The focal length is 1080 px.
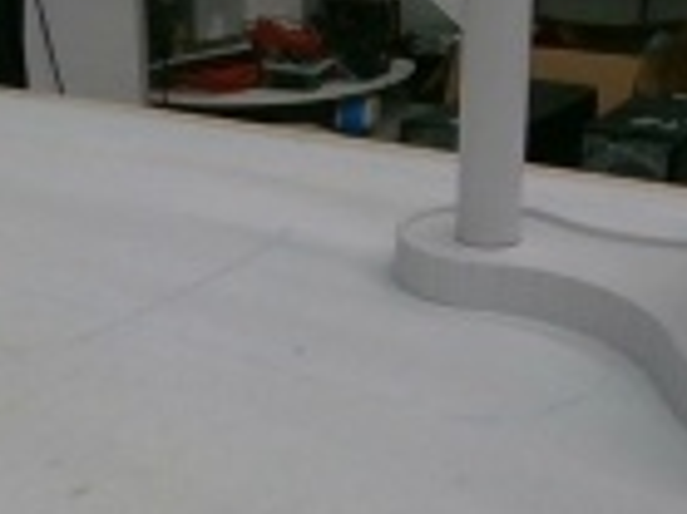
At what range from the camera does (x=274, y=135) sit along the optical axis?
527mm

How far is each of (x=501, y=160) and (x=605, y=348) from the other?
67 millimetres

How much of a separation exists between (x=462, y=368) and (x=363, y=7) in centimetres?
317.9

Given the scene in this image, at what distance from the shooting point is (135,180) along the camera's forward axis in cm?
46.0

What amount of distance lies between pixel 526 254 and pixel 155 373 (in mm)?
120

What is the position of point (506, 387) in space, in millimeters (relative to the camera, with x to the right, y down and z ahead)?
(40, 34, 284)

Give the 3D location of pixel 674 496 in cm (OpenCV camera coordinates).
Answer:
(6.9, 5.1, 23.9)

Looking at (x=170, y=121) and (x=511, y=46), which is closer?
(x=511, y=46)

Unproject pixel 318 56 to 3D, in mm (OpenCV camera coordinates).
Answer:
(-81, -566, 3095)

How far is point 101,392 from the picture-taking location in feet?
0.91

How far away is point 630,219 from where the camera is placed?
1.317 feet

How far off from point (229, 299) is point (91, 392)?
71 millimetres

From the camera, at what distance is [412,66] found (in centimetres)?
323.0

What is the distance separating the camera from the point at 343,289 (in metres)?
0.34

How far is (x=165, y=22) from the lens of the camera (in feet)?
10.12

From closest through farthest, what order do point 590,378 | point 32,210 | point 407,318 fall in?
point 590,378 < point 407,318 < point 32,210

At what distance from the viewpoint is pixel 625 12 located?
299.0 centimetres

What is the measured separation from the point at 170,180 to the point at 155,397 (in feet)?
0.65

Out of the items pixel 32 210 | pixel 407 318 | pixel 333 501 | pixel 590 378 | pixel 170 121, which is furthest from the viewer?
pixel 170 121

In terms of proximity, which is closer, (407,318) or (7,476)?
(7,476)

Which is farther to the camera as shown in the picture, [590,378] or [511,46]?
[511,46]

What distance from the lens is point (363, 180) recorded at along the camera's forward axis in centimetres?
45.5

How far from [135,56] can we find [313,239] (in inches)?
98.34
